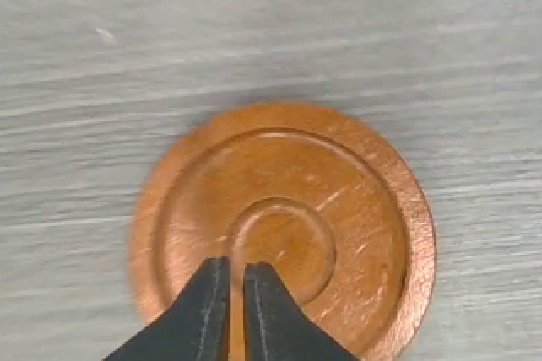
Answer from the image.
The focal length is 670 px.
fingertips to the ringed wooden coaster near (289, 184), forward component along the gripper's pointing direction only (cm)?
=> 7.4 cm.
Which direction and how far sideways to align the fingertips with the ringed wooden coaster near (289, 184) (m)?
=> Right: 0.018 m.
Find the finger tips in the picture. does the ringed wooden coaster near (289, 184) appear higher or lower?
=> Higher.
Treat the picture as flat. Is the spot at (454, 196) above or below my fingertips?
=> Above.
